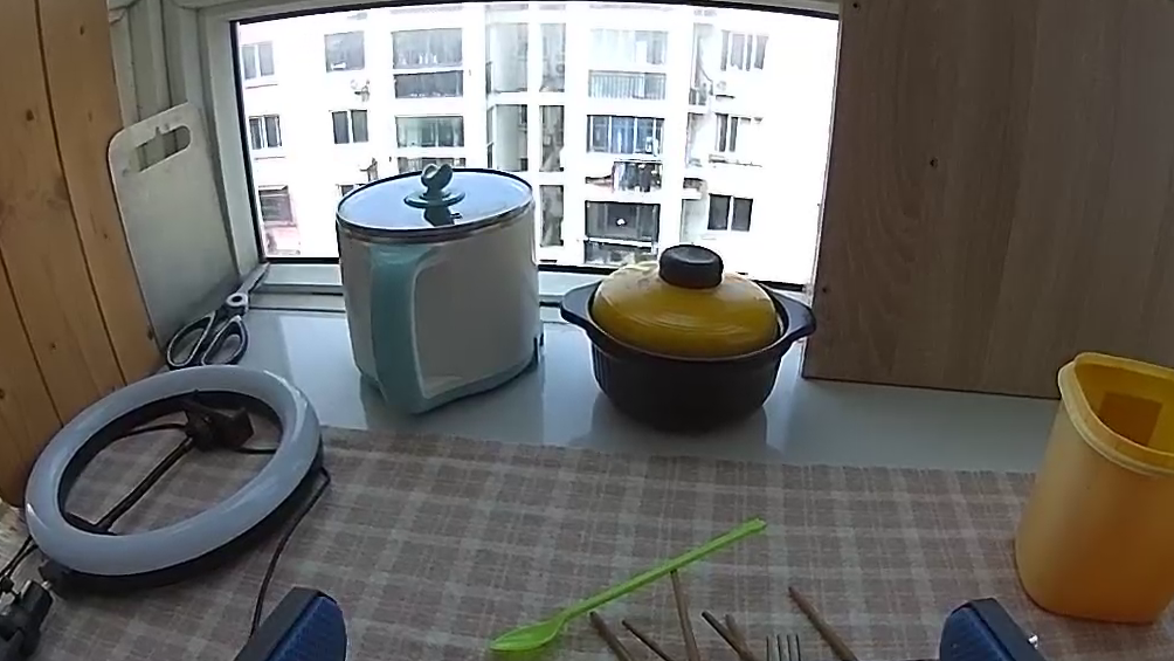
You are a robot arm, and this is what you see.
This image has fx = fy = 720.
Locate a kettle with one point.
(441, 286)
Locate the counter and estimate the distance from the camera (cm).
(891, 424), 58.1 cm
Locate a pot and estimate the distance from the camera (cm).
(689, 353), 51.7 cm
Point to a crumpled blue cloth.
I can't tell, because I don't see any crumpled blue cloth.
